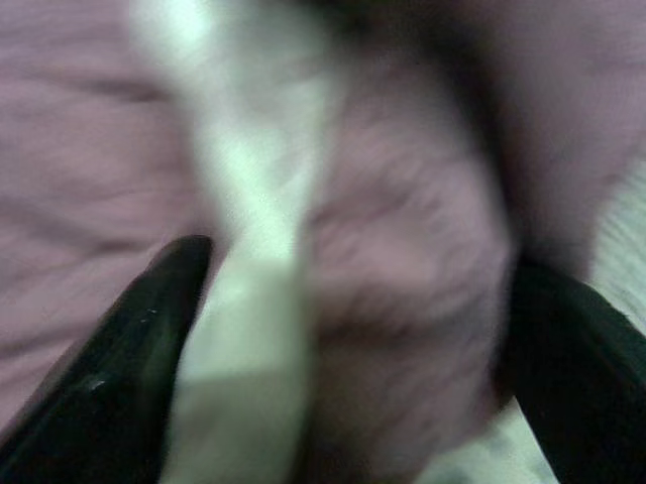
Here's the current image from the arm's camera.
the spot at 540,409 depth ... 8 cm.
depth of the spot at 574,304 ... 7 cm.
depth of the spot at 180,403 ... 7 cm.
est. distance the spot at 574,304 to the spot at 540,409 ... 2 cm.
range to the spot at 476,373 ... 8 cm.
direct distance the spot at 476,373–the spot at 180,403 ... 6 cm.
measured distance the spot at 416,312 to the spot at 268,225 ... 3 cm.
viewer distance to the spot at 416,312 ... 7 cm.
